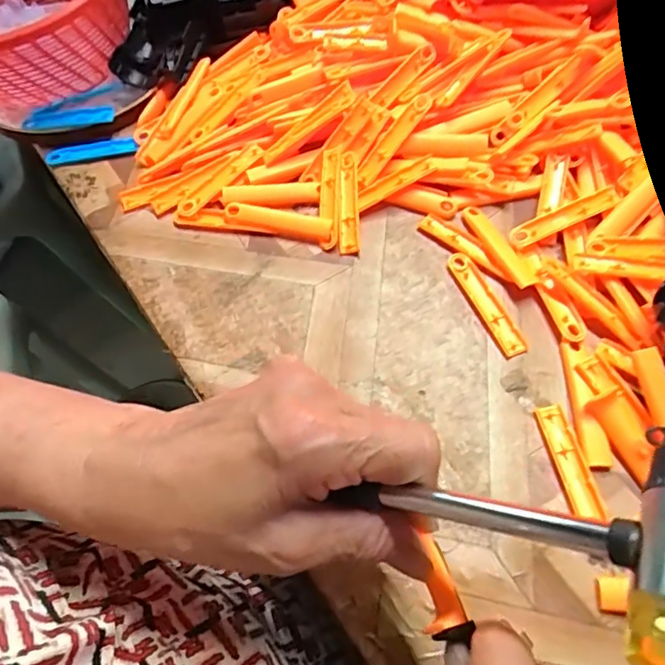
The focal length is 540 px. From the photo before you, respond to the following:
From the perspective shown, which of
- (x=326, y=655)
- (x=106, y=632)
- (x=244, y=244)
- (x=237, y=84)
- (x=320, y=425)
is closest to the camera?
(x=320, y=425)

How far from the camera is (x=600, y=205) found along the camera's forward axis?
34.5 cm

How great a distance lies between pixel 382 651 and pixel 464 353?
0.16 meters

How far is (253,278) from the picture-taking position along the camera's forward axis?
35.6cm

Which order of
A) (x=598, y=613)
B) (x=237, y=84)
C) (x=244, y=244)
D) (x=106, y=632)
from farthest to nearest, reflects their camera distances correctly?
1. (x=237, y=84)
2. (x=244, y=244)
3. (x=598, y=613)
4. (x=106, y=632)

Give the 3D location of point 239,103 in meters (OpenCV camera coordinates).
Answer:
(-0.069, -0.169, 0.401)

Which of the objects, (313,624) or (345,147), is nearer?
(313,624)

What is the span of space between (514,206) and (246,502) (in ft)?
0.92

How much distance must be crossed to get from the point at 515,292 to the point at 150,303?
0.759 feet

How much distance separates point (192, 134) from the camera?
0.40 m

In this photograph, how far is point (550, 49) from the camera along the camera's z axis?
388 mm

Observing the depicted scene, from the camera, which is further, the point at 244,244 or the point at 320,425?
the point at 244,244

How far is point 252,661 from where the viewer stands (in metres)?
0.25

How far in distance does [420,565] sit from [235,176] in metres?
0.29

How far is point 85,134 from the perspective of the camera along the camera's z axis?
1.377ft

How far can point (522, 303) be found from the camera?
333 mm

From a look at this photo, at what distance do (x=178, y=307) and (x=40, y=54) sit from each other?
21.2cm

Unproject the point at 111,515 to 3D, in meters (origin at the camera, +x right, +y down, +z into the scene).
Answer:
(-0.079, 0.065, 0.194)

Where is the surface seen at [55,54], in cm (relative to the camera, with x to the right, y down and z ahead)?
(-19.9, -20.0, 38.9)

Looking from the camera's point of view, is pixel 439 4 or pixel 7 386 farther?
pixel 439 4

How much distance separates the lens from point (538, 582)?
25.5 centimetres

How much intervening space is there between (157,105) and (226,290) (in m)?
0.18

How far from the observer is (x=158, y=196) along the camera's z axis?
39.0cm
